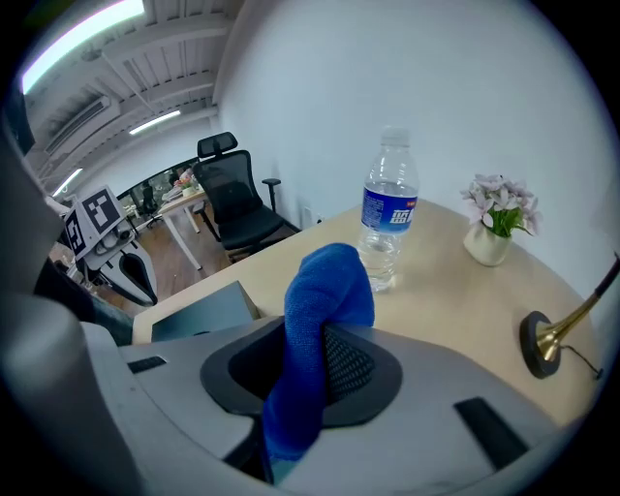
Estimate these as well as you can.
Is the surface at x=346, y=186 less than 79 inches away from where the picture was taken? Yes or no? yes
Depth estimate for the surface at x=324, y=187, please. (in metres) 0.965 metres
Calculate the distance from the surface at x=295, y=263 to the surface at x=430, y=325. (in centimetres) 26.9 centimetres
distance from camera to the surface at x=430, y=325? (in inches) 6.5 inches
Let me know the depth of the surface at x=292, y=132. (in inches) 37.3 inches
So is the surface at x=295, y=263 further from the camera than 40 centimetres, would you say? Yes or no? no
